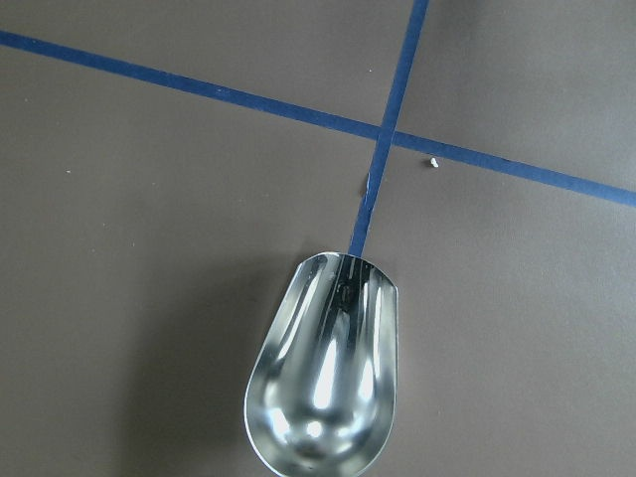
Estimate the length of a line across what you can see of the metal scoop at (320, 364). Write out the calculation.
True size ≈ 9.7 cm
Opposite edges: (255, 363), (395, 366)
Apparent size = √((395 − 255)² + (366 − 363)²) = 140 px
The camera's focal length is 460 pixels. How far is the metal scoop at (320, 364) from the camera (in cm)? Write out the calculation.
Depth = focal length × true size ÷ apparent size = 460 × 9.7 ÷ 140 = 31.9 cm
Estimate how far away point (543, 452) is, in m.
0.34
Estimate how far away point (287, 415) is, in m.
0.31
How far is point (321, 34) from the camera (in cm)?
32.9
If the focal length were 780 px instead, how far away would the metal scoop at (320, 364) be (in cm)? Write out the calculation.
Depth = focal length × true size ÷ apparent size = 780 × 9.7 ÷ 140 = 54.0 cm
